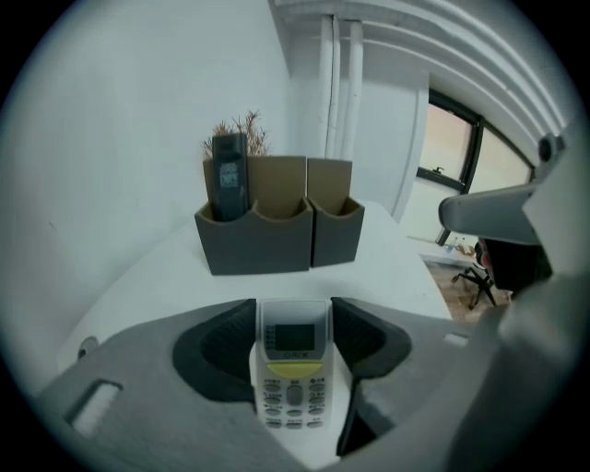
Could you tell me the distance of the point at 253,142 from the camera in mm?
365

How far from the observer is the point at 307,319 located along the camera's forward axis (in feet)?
0.31

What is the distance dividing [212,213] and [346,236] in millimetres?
217

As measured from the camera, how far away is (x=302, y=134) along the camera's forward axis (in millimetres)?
1009

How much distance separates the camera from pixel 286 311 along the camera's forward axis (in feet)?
0.32

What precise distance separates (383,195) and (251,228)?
1.33m

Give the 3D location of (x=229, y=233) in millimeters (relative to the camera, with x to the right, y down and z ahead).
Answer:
(-89, -1, 180)

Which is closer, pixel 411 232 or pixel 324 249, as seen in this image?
pixel 324 249

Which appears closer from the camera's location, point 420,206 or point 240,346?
point 240,346

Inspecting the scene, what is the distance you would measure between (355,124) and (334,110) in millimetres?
172

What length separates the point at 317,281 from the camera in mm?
209

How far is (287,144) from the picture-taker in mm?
1056

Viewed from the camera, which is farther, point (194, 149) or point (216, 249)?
point (194, 149)

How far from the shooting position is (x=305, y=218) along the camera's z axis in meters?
0.19

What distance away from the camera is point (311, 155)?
1090 millimetres

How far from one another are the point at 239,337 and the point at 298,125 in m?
1.32

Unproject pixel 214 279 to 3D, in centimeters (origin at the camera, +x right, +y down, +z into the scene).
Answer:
(-12.9, 7.4, 20.2)
